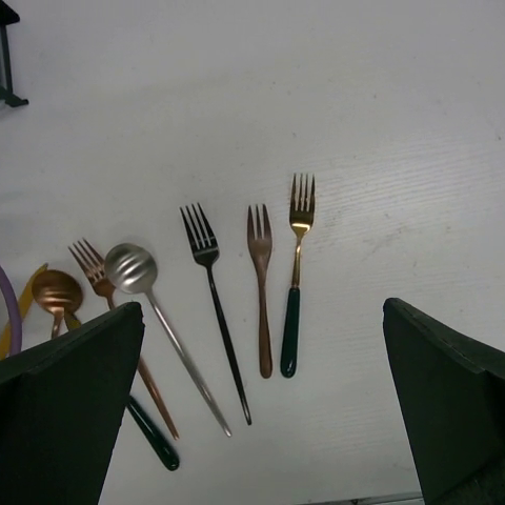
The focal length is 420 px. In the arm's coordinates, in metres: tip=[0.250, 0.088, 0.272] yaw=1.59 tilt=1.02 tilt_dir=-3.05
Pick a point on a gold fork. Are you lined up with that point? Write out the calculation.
Gold fork: pixel (301, 213)
Where the gripper would land, going straight down: (306, 313)
Gap right in the picture ≈ -0.002 m
Gap up in the picture ≈ 0.096 m
Picture right, in the arm's axes = (cos(yaw), sin(yaw)) = (cos(1.59), sin(1.59)) = (-0.019, 1.000)
Picture up, in the arm's axes = (-sin(yaw), cos(yaw)) = (-1.000, -0.019)
Move = gap right · picture right + gap up · picture up = -0.002 · (-0.019, 1.000) + 0.096 · (-1.000, -0.019) = (-0.096, -0.004) m
New position = tip + move = (0.250, 0.088) + (-0.096, -0.004) = (0.154, 0.084) m
Distance to move = √((-0.096)² + (-0.004)²) = 0.096 m
Lined up (within 0.02 m)? 0.096 ≥ 0.02, so no
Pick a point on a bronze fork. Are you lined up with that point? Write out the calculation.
Bronze fork: pixel (259, 236)
Where the gripper would land, going straight down: (306, 313)
Gap right in the picture ≈ -0.044 m
Gap up in the picture ≈ 0.075 m
Picture right, in the arm's axes = (cos(yaw), sin(yaw)) = (cos(1.59), sin(1.59)) = (-0.019, 1.000)
Picture up, in the arm's axes = (-sin(yaw), cos(yaw)) = (-1.000, -0.019)
Move = gap right · picture right + gap up · picture up = -0.044 · (-0.019, 1.000) + 0.075 · (-1.000, -0.019) = (-0.074, -0.045) m
New position = tip + move = (0.250, 0.088) + (-0.074, -0.045) = (0.176, 0.043) m
Distance to move = √((-0.074)² + (-0.045)²) = 0.087 m
Lined up (within 0.02 m)? 0.087 ≥ 0.02, so no
